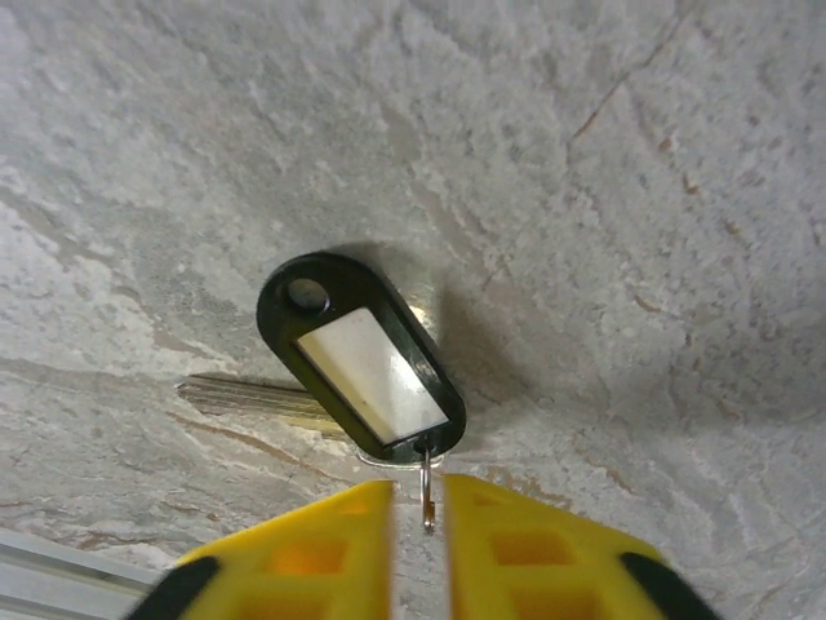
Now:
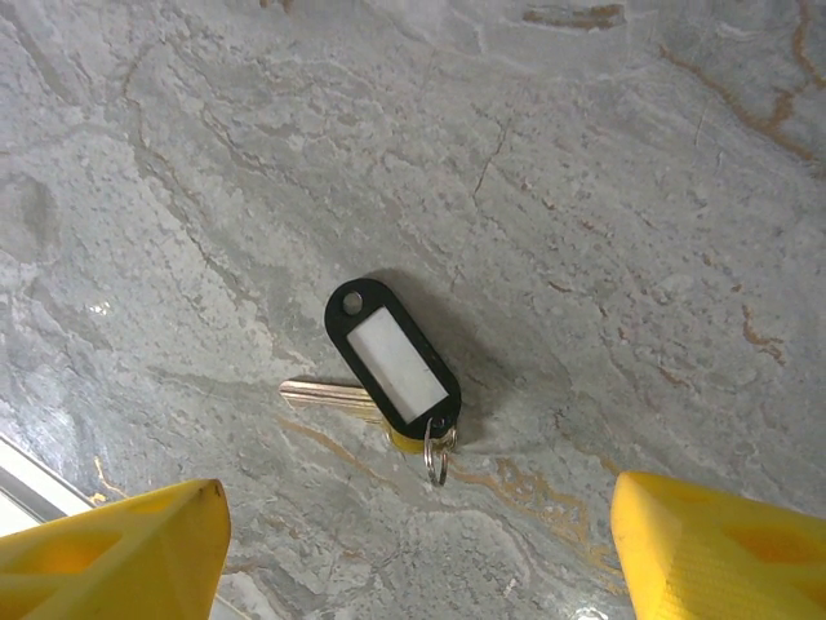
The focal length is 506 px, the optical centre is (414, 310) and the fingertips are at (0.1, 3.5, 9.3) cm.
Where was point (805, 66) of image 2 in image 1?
out of view
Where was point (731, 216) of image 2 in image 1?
out of view
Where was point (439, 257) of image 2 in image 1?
[475, 238]
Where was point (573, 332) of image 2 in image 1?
[638, 358]
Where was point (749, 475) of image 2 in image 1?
[744, 485]
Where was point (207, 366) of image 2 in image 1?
[24, 347]
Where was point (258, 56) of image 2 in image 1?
out of view
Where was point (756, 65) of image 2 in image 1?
out of view
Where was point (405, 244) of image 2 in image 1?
[419, 208]
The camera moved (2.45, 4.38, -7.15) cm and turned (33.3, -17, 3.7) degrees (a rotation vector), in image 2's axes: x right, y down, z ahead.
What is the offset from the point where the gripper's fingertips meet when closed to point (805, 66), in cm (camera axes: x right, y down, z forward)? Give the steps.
In image 1: out of view, so can't triangulate
Depth by eye ≈ 11.2 cm
Right of the camera ≈ 8.8 cm
Down from the camera ≈ -5.5 cm
From the fingertips = (right, down, depth) - fingertips = (8.8, -5.5, 11.2) - (0.1, 3.5, 9.3) = (8.7, -9.0, 1.9) cm
Between the fingers? no
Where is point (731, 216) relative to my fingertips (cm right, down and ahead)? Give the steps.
In image 1: out of view, so can't triangulate
Depth by eye ≈ 11.8 cm
Right of the camera = (x - centre x) * depth / focal length = (731 - 414) * 11.8 / 506 = 7.4 cm
Down from the camera = (y - centre y) * depth / focal length = (216 - 310) * 11.8 / 506 = -2.2 cm
From the fingertips = (right, down, depth) - fingertips = (7.4, -2.2, 11.8) - (0.1, 3.5, 9.3) = (7.3, -5.7, 2.5) cm
Between the fingers? no
